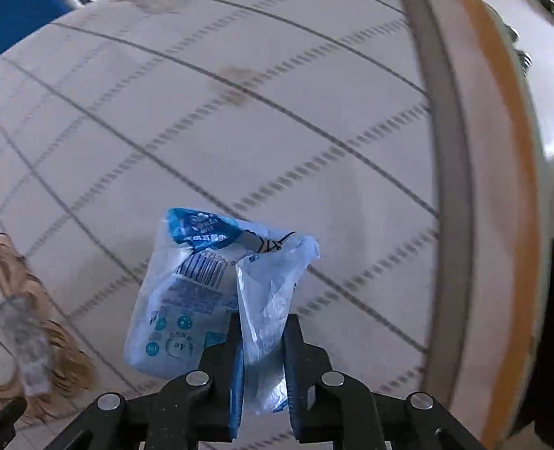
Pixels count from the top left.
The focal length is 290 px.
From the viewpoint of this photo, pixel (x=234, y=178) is 135 millimeters away.
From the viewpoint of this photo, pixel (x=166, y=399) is 60 millimeters away.
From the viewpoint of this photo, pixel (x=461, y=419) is 108 millimeters away.
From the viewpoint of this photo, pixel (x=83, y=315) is 136 millimeters away.
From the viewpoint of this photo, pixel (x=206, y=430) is 57 millimeters away.
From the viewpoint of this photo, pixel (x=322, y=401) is 66 millimeters away.
